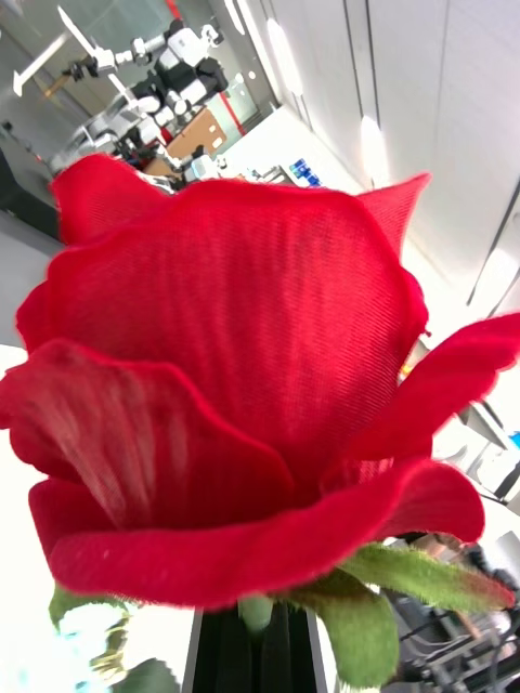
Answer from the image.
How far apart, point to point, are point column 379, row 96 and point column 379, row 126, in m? 0.475 m
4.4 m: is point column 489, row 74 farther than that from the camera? No
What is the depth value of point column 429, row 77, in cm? It's about 335.4 cm away.
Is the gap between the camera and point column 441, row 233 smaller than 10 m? Yes
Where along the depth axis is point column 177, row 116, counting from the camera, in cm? That's 244.5 cm.
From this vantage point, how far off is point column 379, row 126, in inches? It's roughly 184.0 in from the lens.
